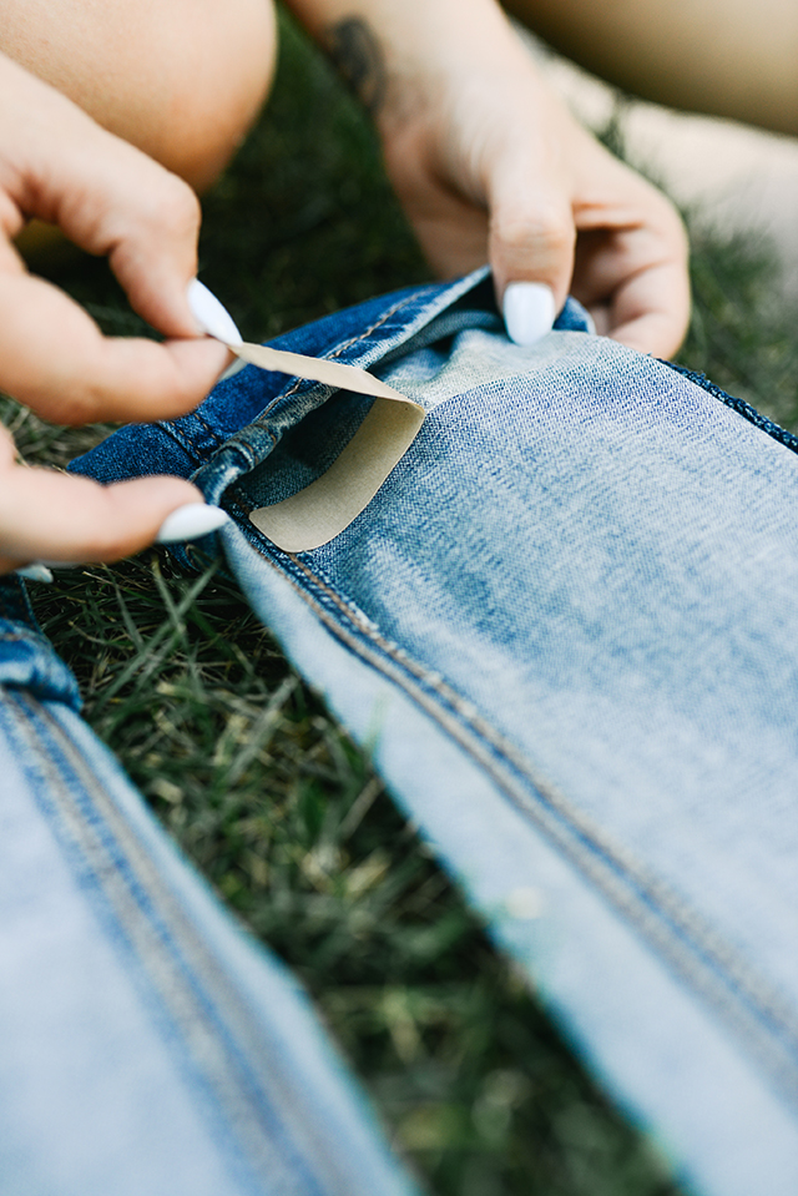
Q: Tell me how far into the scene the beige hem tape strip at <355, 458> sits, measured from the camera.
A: About 8.6in.
